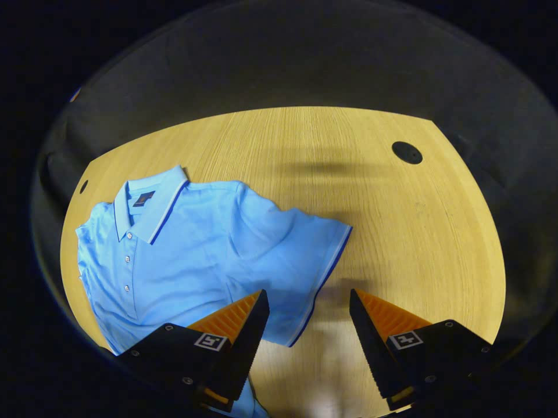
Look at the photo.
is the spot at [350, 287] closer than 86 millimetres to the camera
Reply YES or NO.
NO
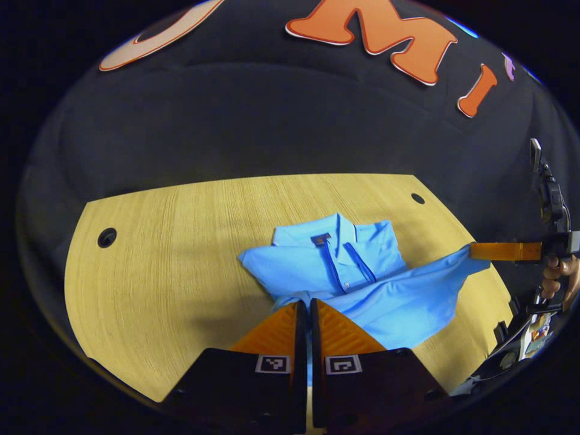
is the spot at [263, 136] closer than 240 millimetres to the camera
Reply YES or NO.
NO
